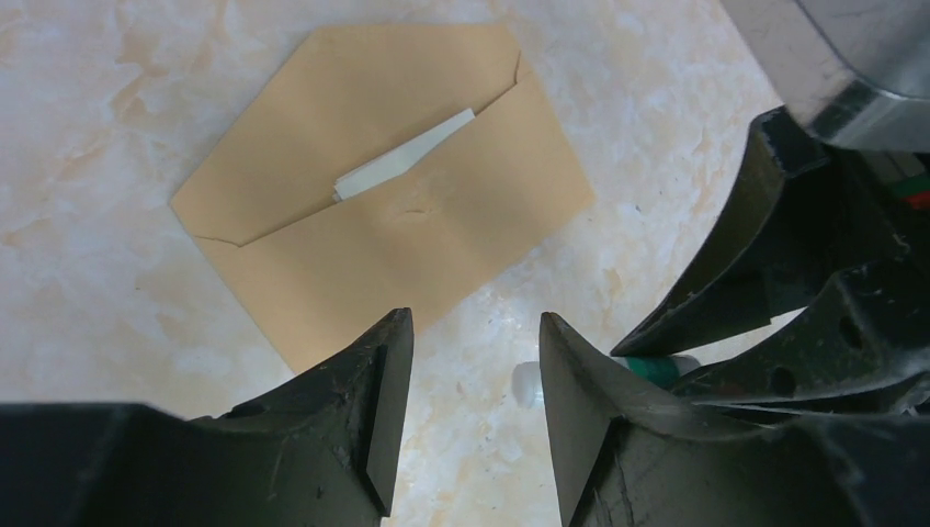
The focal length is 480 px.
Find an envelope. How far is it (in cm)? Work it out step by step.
Position in the image: (422, 247)
Opposite edges: (228, 287), (524, 65)
Size in the image = √((524 − 228)² + (287 − 65)²) = 370 px
Physical size ≈ 22.0 cm
Distance from the camera = focal length × physical size ÷ size in the image = 480 × 22.0 ÷ 370 = 28.5 cm
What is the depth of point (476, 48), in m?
0.293
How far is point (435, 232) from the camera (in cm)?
28.2
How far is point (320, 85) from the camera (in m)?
0.256
